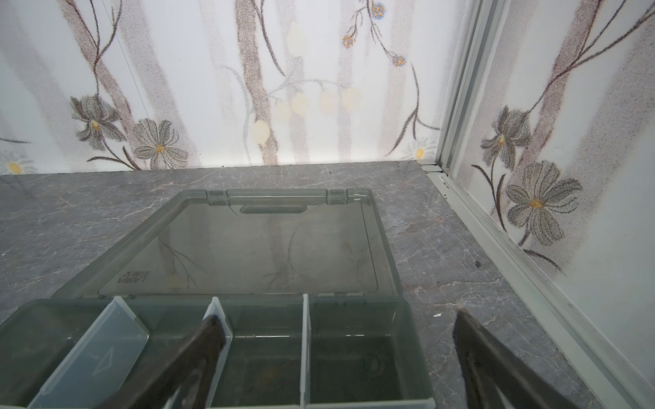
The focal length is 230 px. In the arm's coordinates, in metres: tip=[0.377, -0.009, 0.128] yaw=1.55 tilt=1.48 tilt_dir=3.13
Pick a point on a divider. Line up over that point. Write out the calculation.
Divider: pixel (305, 340)
Where the gripper would land: below the picture
Error right in the picture ≈ -0.024 m
Error up in the picture ≈ 0.028 m
Picture right, in the arm's axes = (cos(yaw), sin(yaw)) = (cos(1.55), sin(1.55)) = (0.021, 1.000)
Picture up, in the arm's axes = (-sin(yaw), cos(yaw)) = (-1.000, 0.021)
Move = error right × picture right + error up × picture up = -0.024 × (0.021, 1.000) + 0.028 × (-1.000, 0.021) = (-0.029, -0.023) m
New position = tip + move = (0.377, -0.009) + (-0.029, -0.023) = (0.348, -0.032) m
Length of the move = √((-0.029)² + (-0.023)²) = 0.037 m
Lined up to begin with (within 0.02 m)? 0.037 ≥ 0.02, so no
